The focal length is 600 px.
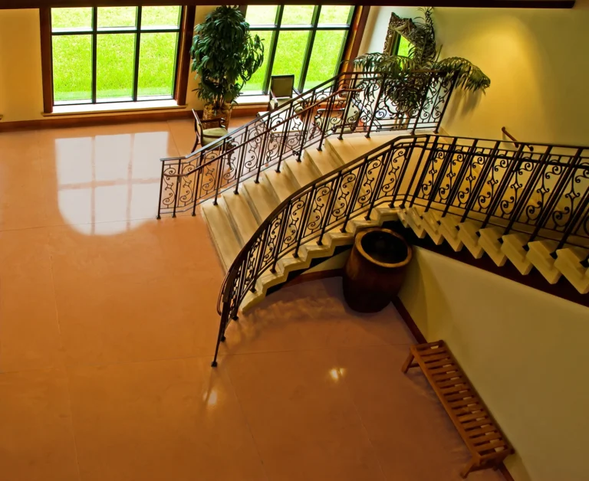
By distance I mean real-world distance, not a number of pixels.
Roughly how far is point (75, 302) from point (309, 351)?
2.50 m

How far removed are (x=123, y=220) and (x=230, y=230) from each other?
1339mm

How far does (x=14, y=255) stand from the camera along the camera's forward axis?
6.63 metres

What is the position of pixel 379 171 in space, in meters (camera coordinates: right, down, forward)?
(0.97, -0.80, 6.86)

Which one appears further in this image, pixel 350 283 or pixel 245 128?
pixel 245 128

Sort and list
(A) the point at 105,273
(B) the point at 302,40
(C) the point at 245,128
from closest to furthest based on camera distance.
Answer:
(A) the point at 105,273
(C) the point at 245,128
(B) the point at 302,40

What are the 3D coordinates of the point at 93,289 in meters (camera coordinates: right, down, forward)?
(-2.17, 0.52, 6.44)

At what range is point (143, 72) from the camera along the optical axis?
948 cm

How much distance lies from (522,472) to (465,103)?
4827 millimetres

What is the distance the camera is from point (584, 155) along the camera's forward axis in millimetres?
6410

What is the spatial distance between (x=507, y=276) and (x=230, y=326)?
2827 millimetres

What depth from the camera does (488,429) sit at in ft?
18.3

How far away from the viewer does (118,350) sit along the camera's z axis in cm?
589

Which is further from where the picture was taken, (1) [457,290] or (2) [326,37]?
(2) [326,37]

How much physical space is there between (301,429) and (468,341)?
74.2 inches

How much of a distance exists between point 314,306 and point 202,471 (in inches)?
89.5

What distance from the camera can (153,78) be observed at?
965 cm

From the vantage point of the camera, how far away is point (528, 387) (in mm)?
5328

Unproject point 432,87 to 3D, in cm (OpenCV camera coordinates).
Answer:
(200, -222, 866)

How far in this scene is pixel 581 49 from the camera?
648cm

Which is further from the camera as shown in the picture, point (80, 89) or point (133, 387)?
point (80, 89)

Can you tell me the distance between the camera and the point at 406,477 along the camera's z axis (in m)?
5.43

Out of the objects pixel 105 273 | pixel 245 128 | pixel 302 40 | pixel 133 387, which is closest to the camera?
pixel 133 387
